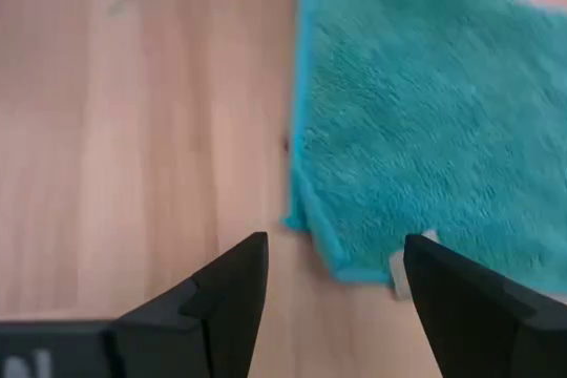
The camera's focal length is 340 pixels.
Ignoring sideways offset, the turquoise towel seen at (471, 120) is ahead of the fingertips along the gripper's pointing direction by 6.3 centimetres.
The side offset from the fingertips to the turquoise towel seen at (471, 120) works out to 6.3 centimetres right.
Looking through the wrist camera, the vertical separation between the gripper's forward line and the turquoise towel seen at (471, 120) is 3.0 centimetres up.
